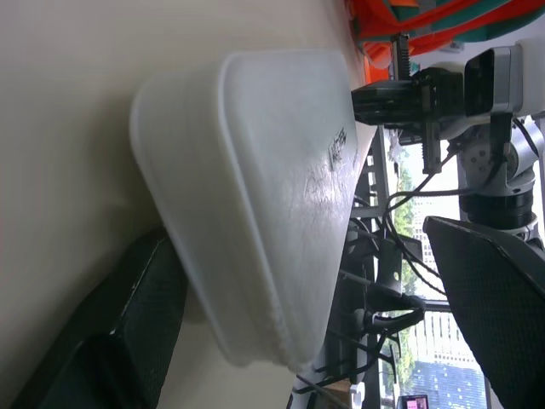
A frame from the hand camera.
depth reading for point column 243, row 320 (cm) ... 7.4
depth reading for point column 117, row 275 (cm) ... 6.5
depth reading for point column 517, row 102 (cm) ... 22.9
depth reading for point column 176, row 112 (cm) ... 6.3
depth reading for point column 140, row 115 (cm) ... 6.6
